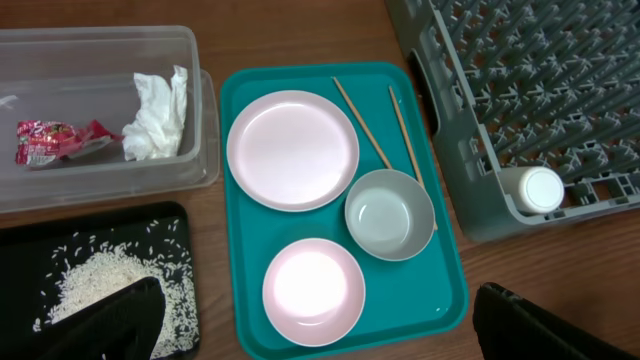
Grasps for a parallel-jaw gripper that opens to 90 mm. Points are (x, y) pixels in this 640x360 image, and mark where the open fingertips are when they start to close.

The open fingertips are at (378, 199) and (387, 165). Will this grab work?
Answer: Yes

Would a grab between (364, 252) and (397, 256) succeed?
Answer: No

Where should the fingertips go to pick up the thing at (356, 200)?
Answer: [[389, 204], [395, 164]]

